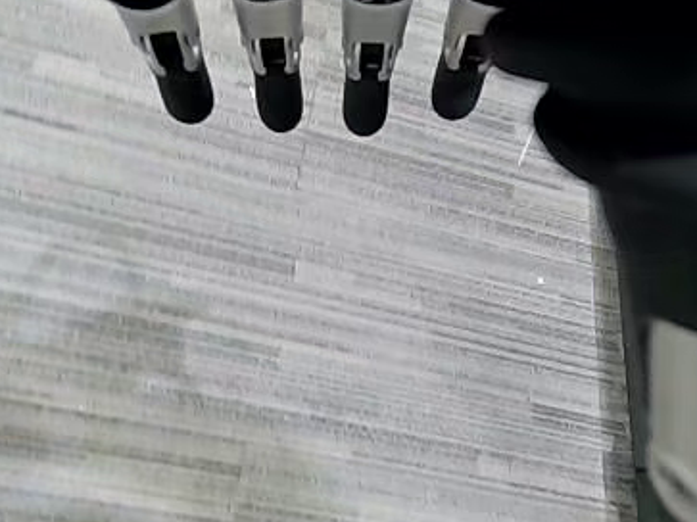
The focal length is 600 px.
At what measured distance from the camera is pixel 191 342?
0.634m

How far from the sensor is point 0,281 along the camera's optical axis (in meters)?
0.615

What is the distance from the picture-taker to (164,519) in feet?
1.859

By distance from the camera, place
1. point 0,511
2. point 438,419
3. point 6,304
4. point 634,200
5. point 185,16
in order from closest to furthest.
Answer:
point 634,200
point 185,16
point 0,511
point 6,304
point 438,419

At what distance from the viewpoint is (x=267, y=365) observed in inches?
25.42

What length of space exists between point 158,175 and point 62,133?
0.386ft

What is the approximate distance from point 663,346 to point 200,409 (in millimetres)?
592

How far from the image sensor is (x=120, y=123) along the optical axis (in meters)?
0.721

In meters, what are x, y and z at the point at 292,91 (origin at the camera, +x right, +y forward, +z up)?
(-0.017, 0.186, 0.053)

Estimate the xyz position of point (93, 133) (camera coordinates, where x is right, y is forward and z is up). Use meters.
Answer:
(-0.298, 0.707, 0.149)

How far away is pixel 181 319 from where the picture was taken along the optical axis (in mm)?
641

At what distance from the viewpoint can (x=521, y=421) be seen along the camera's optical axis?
2.303 ft

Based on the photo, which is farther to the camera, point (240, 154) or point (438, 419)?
point (240, 154)

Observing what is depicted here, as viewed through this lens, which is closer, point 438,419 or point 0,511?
point 0,511

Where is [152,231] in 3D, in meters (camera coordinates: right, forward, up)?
(-0.218, 0.674, 0.033)

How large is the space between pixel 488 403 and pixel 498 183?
1.036 feet

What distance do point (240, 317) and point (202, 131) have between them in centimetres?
24.6

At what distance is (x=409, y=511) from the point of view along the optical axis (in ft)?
2.059

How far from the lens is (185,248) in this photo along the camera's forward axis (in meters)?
0.675

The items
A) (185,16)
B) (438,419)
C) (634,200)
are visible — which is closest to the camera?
(634,200)

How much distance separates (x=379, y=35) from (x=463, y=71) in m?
0.024

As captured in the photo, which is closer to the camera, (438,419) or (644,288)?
(644,288)

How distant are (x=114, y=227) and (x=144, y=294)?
8.6cm
